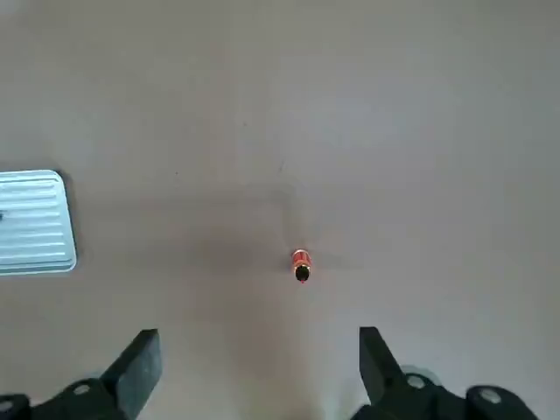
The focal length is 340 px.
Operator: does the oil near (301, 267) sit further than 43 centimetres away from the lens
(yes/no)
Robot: yes
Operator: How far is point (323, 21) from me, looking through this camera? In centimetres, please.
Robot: 57.7 centimetres
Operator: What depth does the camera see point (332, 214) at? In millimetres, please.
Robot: 636 millimetres
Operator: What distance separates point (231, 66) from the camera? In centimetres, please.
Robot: 59.6 centimetres
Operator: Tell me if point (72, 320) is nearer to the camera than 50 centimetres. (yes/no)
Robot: no
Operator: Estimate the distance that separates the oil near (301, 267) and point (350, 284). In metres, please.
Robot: 0.135 metres
